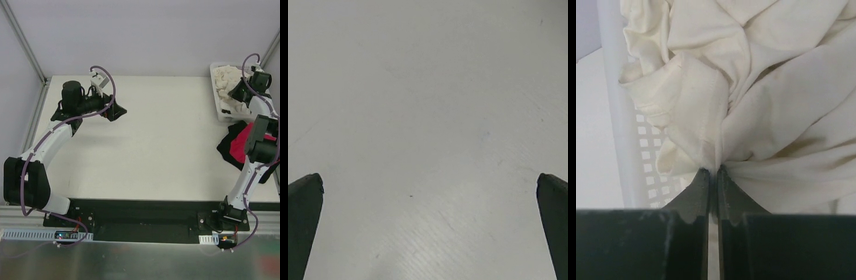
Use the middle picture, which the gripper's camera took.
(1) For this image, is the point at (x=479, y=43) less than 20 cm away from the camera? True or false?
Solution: false
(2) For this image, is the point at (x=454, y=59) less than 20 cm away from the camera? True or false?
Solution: false
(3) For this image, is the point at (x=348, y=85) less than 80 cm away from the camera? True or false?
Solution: true
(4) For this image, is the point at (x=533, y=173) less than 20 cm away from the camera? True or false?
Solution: false
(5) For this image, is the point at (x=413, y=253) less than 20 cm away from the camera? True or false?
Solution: false
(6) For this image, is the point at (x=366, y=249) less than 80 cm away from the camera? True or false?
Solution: true
